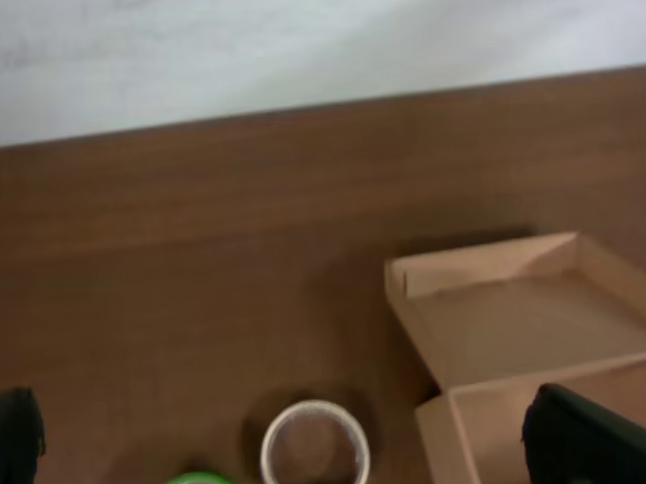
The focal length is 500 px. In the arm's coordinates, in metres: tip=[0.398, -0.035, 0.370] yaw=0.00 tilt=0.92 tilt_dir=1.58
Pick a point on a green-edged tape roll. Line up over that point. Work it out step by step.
Green-edged tape roll: pixel (193, 480)
Spot straight below the gripper: (290, 468)
Offset right in the image ≈ -0.076 m
Offset up in the image ≈ -0.011 m
Image right, in the arm's axes = (cos(yaw), sin(yaw)) = (cos(0.00), sin(0.00)) = (1.000, 0.000)
Image up, in the arm's axes = (-sin(yaw), cos(yaw)) = (0.000, 1.000)
Move = offset right × image right + offset up × image up = -0.076 × (1.000, 0.000) + (-0.011) × (0.000, 1.000) = (-0.076, -0.011) m
New position = tip + move = (0.398, -0.035) + (-0.076, -0.011) = (0.322, -0.046) m
Length of the move = √((-0.076)² + (-0.011)²) = 0.077 m
Lined up before moving (within 0.02 m)? 0.077 ≥ 0.02, so no
